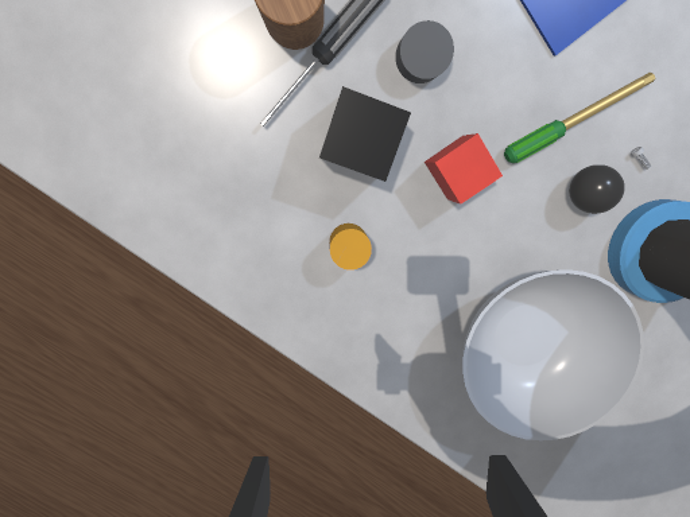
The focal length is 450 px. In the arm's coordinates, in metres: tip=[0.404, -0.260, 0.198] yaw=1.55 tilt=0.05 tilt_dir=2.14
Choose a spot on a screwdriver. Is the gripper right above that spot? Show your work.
Screwdriver: at (334, 39)
Spot straight below the gripper: (341, 263)
Gap right in the picture ≈ -0.004 m
Gap up in the picture ≈ 0.168 m
Picture right, in the arm's axes = (cos(yaw), sin(yaw)) = (cos(1.55), sin(1.55)) = (0.021, 1.000)
Picture up, in the arm's axes = (-sin(yaw), cos(yaw)) = (-1.000, 0.021)
Move = gap right × picture right + gap up × picture up = -0.004 × (0.021, 1.000) + 0.168 × (-1.000, 0.021) = (-0.168, 0.000) m
New position = tip + move = (0.404, -0.260) + (-0.168, 0.000) = (0.236, -0.260) m
Distance to move = √((-0.168)² + 0.000²) = 0.168 m
Lined up (within 0.02 m)? 0.168 ≥ 0.02, so no
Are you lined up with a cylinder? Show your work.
Cylinder: at (349, 247)
Spot straight below the gripper: (341, 263)
Gap right in the picture ≈ 0.007 m
Gap up in the picture ≈ 0.013 m
Picture right, in the arm's axes = (cos(yaw), sin(yaw)) = (cos(1.55), sin(1.55)) = (0.021, 1.000)
Picture up, in the arm's axes = (-sin(yaw), cos(yaw)) = (-1.000, 0.021)
Move = gap right × picture right + gap up × picture up = 0.007 × (0.021, 1.000) + 0.013 × (-1.000, 0.021) = (-0.013, 0.007) m
New position = tip + move = (0.404, -0.260) + (-0.013, 0.007) = (0.391, -0.253) m
Distance to move = √((-0.013)² + 0.007²) = 0.015 m
Lined up (within 0.02 m)? 0.015 < 0.02, so yes
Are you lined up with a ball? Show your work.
Ball: at (596, 189)
Spot straight below the gripper: (341, 263)
Gap right in the picture ≈ 0.199 m
Gap up in the picture ≈ 0.059 m
Picture right, in the arm's axes = (cos(yaw), sin(yaw)) = (cos(1.55), sin(1.55)) = (0.021, 1.000)
Picture up, in the arm's axes = (-sin(yaw), cos(yaw)) = (-1.000, 0.021)
Move = gap right × picture right + gap up × picture up = 0.199 × (0.021, 1.000) + 0.059 × (-1.000, 0.021) = (-0.055, 0.200) m
New position = tip + move = (0.404, -0.260) + (-0.055, 0.200) = (0.349, -0.060) m
Distance to move = √((-0.055)² + 0.200²) = 0.207 m
Lined up (within 0.02 m)? 0.207 ≥ 0.02, so no
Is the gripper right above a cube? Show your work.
Cube: at (364, 133)
Spot straight below the gripper: (341, 263)
Gap right in the picture ≈ 0.016 m
Gap up in the picture ≈ 0.098 m
Picture right, in the arm's axes = (cos(yaw), sin(yaw)) = (cos(1.55), sin(1.55)) = (0.021, 1.000)
Picture up, in the arm's axes = (-sin(yaw), cos(yaw)) = (-1.000, 0.021)
Move = gap right × picture right + gap up × picture up = 0.016 × (0.021, 1.000) + 0.098 × (-1.000, 0.021) = (-0.098, 0.018) m
New position = tip + move = (0.404, -0.260) + (-0.098, 0.018) = (0.306, -0.242) m
Distance to move = √((-0.098)² + 0.018²) = 0.100 m
Lined up (within 0.02 m)? 0.100 ≥ 0.02, so no
